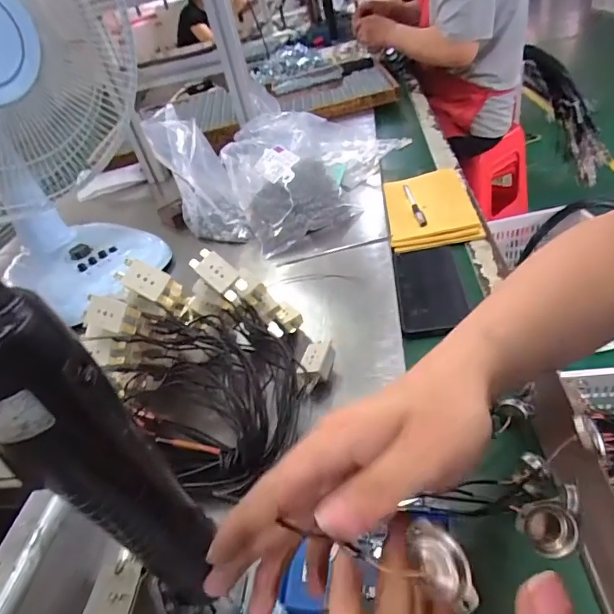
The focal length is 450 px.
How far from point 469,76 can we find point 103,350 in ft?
4.49

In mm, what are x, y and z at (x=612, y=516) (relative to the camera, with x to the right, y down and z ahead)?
(208, 143, 305)

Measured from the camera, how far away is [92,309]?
1.307 feet

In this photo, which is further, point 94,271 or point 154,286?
point 94,271

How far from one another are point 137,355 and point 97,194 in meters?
0.78

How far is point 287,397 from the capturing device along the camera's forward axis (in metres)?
0.41

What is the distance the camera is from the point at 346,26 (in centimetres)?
202.6

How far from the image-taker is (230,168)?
770 mm

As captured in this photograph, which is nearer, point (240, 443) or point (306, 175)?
point (240, 443)

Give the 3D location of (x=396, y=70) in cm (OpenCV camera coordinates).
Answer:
(30.4, -80.4, 152.2)

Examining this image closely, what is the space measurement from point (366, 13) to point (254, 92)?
0.71 metres

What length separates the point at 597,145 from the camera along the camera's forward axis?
6.957 feet

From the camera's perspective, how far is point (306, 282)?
602mm

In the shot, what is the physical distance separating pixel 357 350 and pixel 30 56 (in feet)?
1.68

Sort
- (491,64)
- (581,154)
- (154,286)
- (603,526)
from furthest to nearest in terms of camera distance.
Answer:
(581,154) > (491,64) > (154,286) > (603,526)

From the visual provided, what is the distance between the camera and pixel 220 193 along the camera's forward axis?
0.80 metres

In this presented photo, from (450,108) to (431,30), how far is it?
302mm

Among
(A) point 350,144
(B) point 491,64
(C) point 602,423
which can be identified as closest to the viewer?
(C) point 602,423

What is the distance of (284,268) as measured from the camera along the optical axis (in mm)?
654

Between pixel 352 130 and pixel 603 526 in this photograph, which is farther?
pixel 352 130

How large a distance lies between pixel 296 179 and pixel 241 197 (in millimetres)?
148

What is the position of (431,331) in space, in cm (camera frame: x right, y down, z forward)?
(14.0, 2.8, 50.5)

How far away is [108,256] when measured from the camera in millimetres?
688
